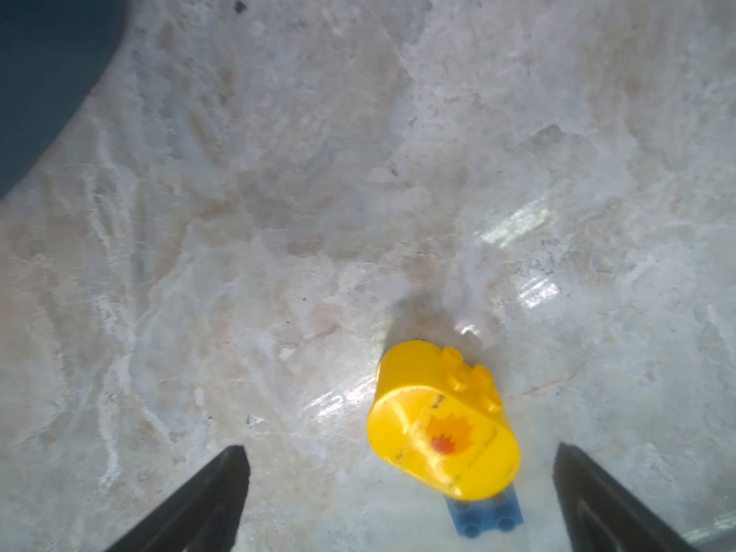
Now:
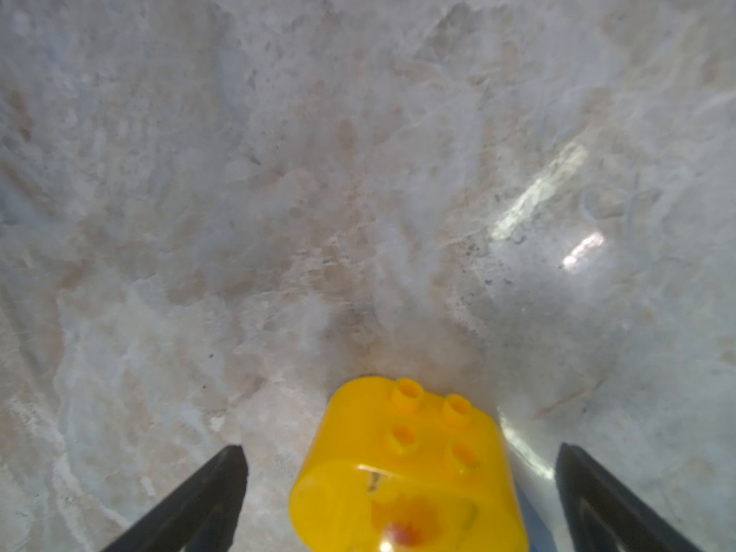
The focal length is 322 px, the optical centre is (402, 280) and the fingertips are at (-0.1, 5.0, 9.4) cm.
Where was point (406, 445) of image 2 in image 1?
[461, 384]
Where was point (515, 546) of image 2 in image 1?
[511, 462]
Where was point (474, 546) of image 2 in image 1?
[486, 458]
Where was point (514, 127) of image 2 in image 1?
[565, 203]
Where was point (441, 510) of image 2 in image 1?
[475, 428]
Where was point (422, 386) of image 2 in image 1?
[461, 354]
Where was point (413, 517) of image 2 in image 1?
[454, 431]
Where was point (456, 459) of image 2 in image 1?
[489, 400]
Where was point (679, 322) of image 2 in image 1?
[627, 346]
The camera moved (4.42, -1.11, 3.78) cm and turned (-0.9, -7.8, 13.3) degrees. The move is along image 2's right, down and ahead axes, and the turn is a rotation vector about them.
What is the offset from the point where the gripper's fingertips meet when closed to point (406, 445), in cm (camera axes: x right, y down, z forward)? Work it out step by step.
Match in image 1: (461, 384)
Lens distortion: small
Without the rotation = (461, 384) rotated by (0.9, 7.8, -13.3) degrees = (530, 360)
Disparity in x = 530 - 406 = 124 px
Pixels from centre = 530 - 402 = 128 px
Depth = (focal length × move right - pixels from centre × move ahead) / disparity = (322 × 4.42 - 128 × 3.78) / 124 = (1423.24 - 483.84) / 124 = 939.4 / 124 = 7.6 cm
Right of the camera ≈ 0.1 cm
Down from the camera ≈ 3.6 cm
From the fingertips = (right, down, depth) - fingertips = (0.1, 3.6, 7.6) - (-0.1, 5.0, 9.4) = (0.2, -1.4, -1.8) cm
Between the fingers? no
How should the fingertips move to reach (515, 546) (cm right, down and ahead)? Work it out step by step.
Match in image 1: (511, 462)
Lens distortion: small
Without the rotation = (511, 462) rotated by (0.9, 7.8, -13.3) degrees = (603, 431)
Disparity in y = 431 - 546 = -115 px
Pixels from centre = 431 - 280 = 151 px
Depth = (focal length × move down - pixels from centre × move ahead) / disparity = (322 × (-1.11) - 151 × 3.78) / (-115) = (-357.42 - 570.78) / (-115) = -928.2 / (-115) = 8.1 cm
Right of the camera ≈ 2.8 cm
Down from the camera ≈ 6.3 cm
From the fingertips = (right, down, depth) - fingertips = (2.8, 6.3, 8.1) - (-0.1, 5.0, 9.4) = (2.9, 1.3, -1.3) cm
Between the fingers? maybe
